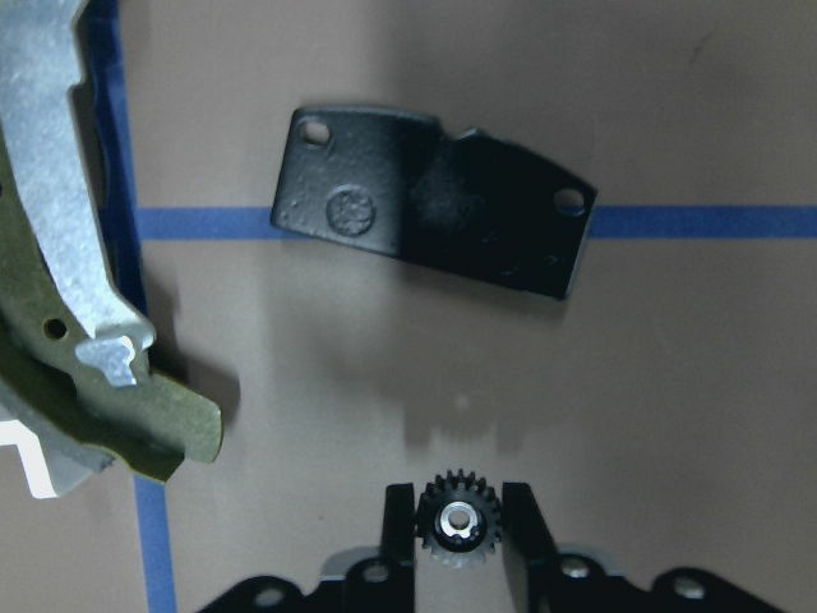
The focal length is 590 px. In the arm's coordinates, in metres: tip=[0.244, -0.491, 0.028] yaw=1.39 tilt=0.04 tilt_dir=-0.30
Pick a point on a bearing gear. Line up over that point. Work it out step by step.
Bearing gear: pixel (457, 510)
Going straight down, the gripper lands at: (457, 521)
Error right in the picture ≈ -0.001 m
Error up in the picture ≈ 0.009 m
Picture right, in the arm's axes = (cos(yaw), sin(yaw)) = (cos(1.39), sin(1.39)) = (0.180, 0.984)
Picture up, in the arm's axes = (-sin(yaw), cos(yaw)) = (-0.984, 0.180)
Move = error right · picture right + error up · picture up = -0.001 · (0.180, 0.984) + 0.009 · (-0.984, 0.180) = (-0.009, 0.001) m
Target = tip + move = (0.244, -0.491) + (-0.009, 0.001) = (0.235, -0.490) m
Distance to move = √((-0.009)² + 0.001²) = 0.009 m
Already lined up (within 0.02 m)? 0.009 < 0.02, so yes
